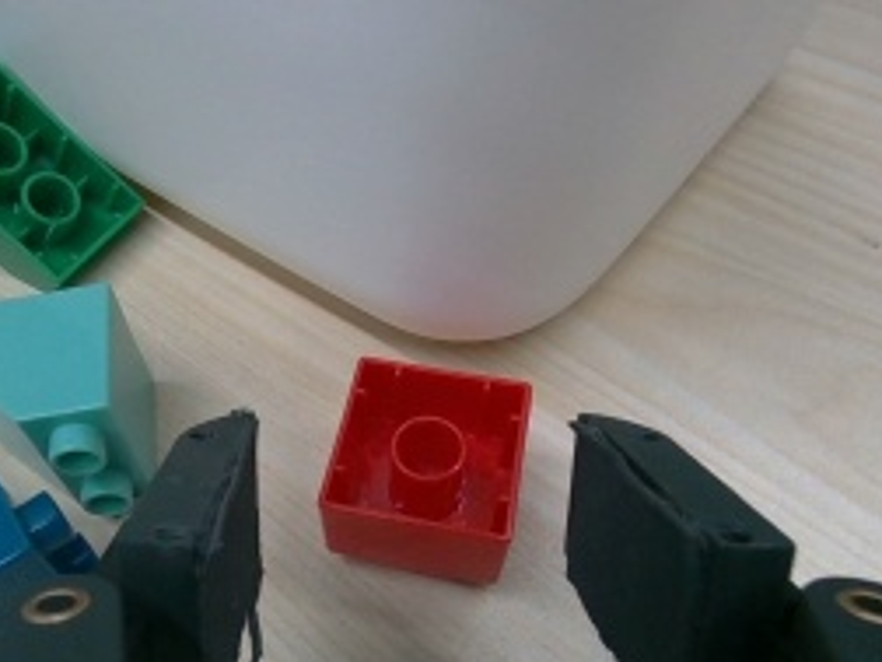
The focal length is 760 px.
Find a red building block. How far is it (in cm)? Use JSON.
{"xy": [418, 495], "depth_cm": 12.9}
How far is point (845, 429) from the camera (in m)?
0.153
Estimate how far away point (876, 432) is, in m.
0.153
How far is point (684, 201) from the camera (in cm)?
19.1
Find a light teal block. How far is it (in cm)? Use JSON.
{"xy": [36, 355], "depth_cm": 13.4}
